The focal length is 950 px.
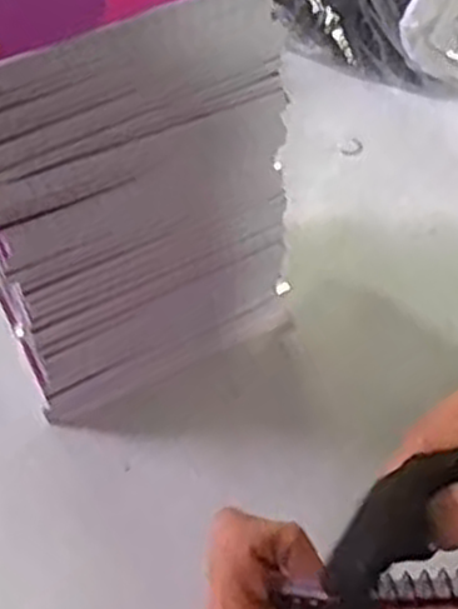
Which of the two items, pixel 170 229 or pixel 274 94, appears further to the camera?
pixel 170 229

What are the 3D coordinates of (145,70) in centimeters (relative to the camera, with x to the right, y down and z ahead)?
(-3.3, -9.1, 36.3)

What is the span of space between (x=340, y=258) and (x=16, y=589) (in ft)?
0.773

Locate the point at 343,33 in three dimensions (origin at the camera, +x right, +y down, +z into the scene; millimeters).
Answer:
(76, -179, 609)

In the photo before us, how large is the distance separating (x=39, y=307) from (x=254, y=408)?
0.124 meters

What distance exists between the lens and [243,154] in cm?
41.8

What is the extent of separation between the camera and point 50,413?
48.7 cm

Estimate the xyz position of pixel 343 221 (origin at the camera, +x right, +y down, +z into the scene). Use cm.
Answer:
(6.7, -4.8, 54.9)

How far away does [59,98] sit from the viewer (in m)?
0.355

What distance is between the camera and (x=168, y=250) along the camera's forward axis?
445 mm

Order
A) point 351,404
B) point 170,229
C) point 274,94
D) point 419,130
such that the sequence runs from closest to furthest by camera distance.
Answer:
point 274,94 → point 170,229 → point 351,404 → point 419,130

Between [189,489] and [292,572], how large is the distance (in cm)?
11.9

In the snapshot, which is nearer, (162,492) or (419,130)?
(162,492)

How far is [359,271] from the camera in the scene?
0.525m

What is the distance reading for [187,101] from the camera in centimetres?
38.3

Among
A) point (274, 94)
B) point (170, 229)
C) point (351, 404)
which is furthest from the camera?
point (351, 404)

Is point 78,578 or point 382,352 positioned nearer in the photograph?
point 78,578

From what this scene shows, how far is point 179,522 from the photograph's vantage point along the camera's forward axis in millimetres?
452

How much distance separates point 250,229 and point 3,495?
173 millimetres

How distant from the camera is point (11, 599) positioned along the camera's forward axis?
1.439 feet

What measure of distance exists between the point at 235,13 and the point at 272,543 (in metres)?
0.197

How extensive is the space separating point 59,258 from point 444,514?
0.193 metres

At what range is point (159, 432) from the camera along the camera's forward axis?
485 millimetres
